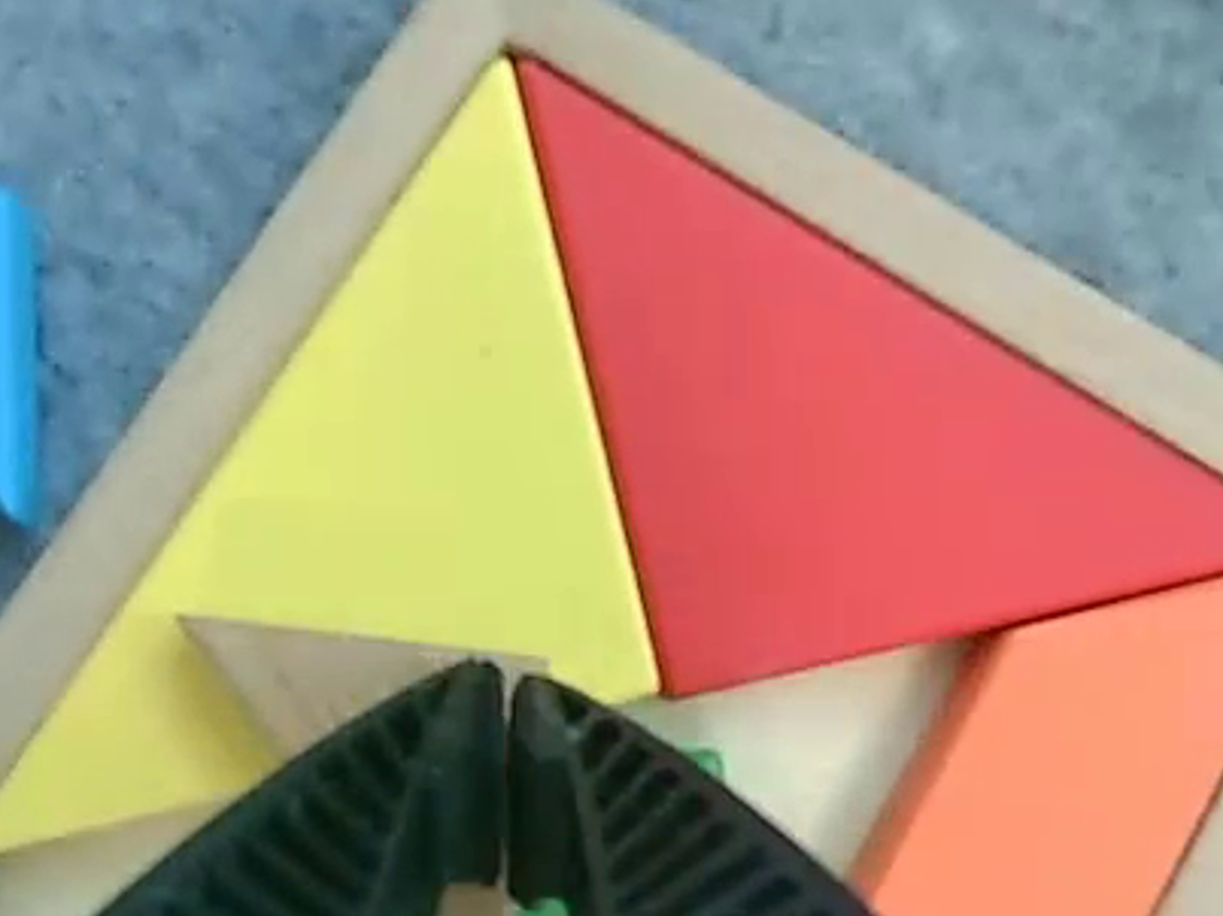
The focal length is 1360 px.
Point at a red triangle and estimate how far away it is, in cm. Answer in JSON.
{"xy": [857, 417], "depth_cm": 13.9}
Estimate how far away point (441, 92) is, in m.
0.14
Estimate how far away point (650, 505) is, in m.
0.14
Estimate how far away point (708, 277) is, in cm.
14.1
